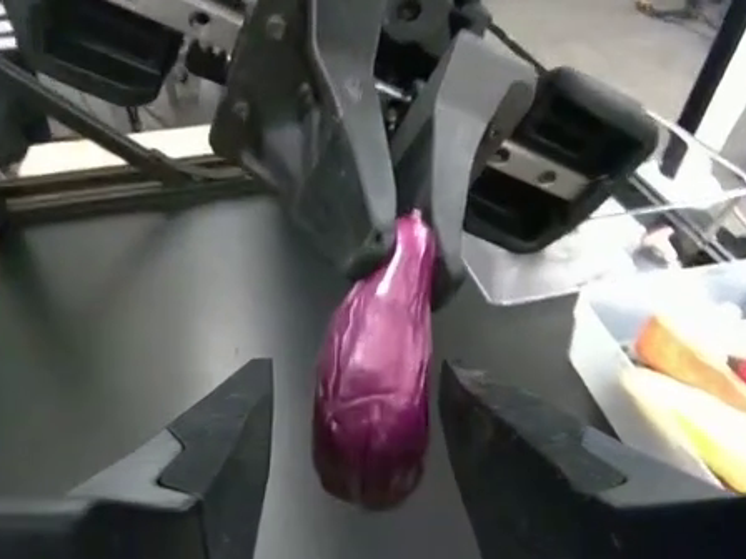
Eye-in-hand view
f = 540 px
**Question:** Figure out the length of the purple toy eggplant located at (375,400). [metres] A rough figure will do.
**Answer:** It comes to about 0.04 m.

**Question:** Give me the width of the purple toy eggplant located at (375,400), please. [metres] A rough figure will do.
**Answer:** 0.02 m wide.

**Question:** Compute the depth of the purple toy eggplant located at (375,400) in camera coordinates. [metres] A rough figure will do.
**Answer:** Estimated at 0.09 m.

